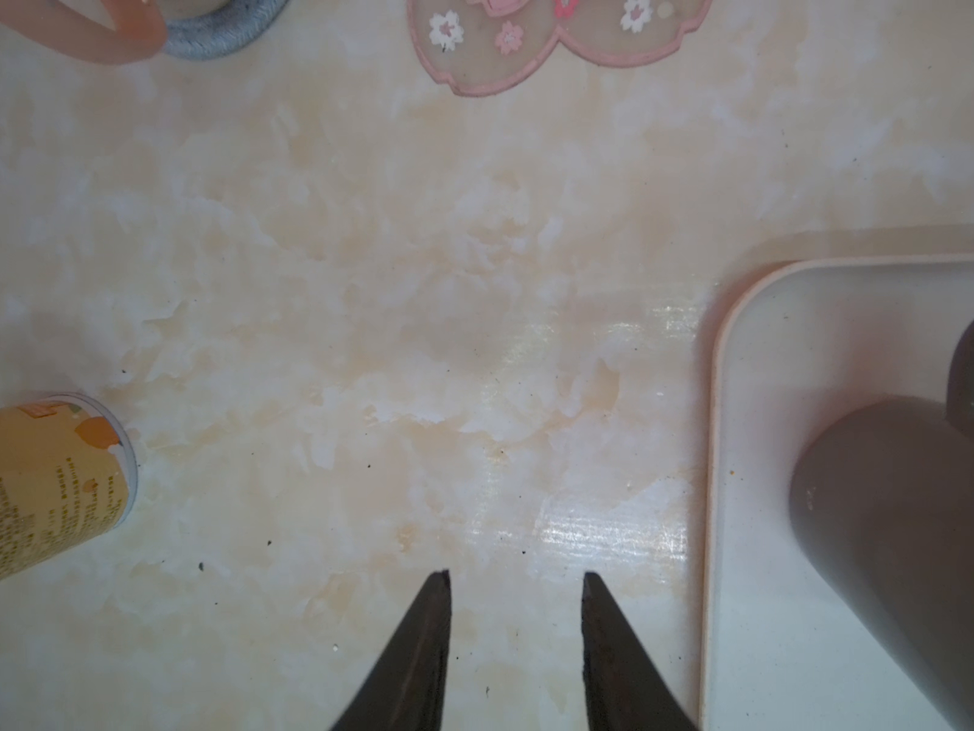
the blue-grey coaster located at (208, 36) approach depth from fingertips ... 15.5 cm
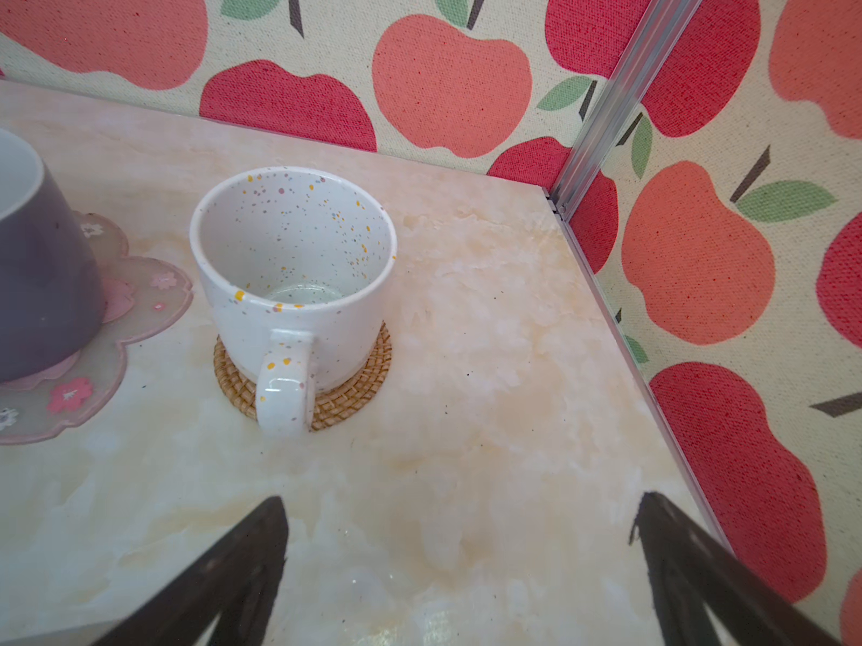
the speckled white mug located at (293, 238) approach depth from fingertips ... 15.6 cm
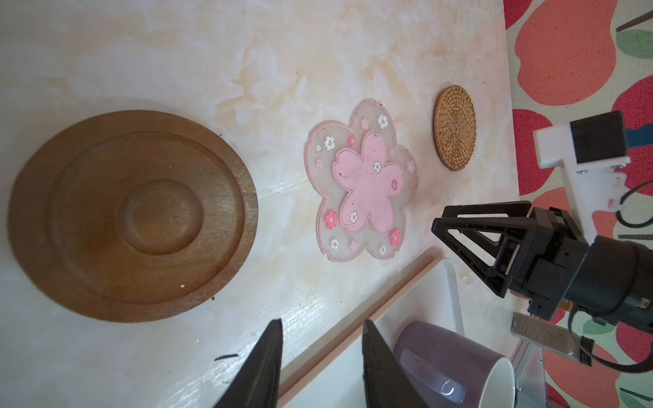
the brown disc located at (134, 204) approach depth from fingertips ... 4.8 cm
